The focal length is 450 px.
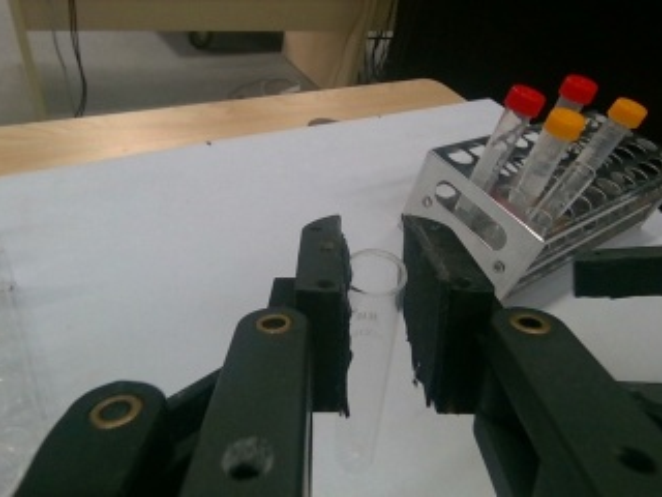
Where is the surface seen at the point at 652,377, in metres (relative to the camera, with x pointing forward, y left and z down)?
(0.307, -0.220, 0.088)

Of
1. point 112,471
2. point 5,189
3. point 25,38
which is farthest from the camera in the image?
point 25,38

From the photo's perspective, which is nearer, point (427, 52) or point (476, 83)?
point (476, 83)

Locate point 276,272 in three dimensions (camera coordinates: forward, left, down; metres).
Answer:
(0.303, 0.037, 0.016)

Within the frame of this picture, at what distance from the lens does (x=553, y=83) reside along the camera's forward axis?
1119 millimetres

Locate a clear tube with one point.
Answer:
[371, 342]

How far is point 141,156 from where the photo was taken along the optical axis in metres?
0.36

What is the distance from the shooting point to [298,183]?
0.38 metres

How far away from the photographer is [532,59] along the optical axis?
1151 millimetres

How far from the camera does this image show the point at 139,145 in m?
0.40

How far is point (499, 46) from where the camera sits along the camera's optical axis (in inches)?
48.25

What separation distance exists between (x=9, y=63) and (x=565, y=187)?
2090 millimetres

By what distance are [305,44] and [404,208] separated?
6.347ft

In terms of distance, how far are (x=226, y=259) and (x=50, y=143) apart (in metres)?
0.21

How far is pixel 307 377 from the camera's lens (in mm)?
60

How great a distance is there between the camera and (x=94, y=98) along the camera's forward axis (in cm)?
159.5

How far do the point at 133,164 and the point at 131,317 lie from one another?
15.1cm

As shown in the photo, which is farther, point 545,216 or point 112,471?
point 545,216
